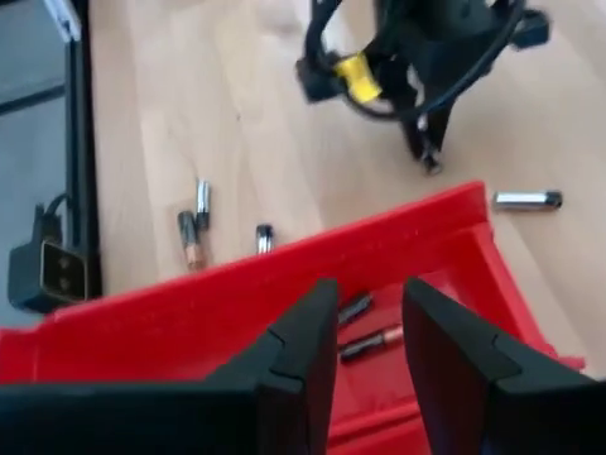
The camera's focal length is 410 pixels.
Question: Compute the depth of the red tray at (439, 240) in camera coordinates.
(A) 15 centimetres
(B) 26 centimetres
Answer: B

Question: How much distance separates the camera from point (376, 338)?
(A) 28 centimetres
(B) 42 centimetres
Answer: A

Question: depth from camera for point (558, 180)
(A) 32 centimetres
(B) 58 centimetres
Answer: A

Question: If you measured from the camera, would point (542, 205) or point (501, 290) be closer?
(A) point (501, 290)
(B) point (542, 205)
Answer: A

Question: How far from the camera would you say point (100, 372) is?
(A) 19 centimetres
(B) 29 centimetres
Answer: B

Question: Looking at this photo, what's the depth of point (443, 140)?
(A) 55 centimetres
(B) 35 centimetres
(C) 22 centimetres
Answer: B

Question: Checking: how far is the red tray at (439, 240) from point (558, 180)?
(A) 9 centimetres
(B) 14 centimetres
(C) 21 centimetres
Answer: B

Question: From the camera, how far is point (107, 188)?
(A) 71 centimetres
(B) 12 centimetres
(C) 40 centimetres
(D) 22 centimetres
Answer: C

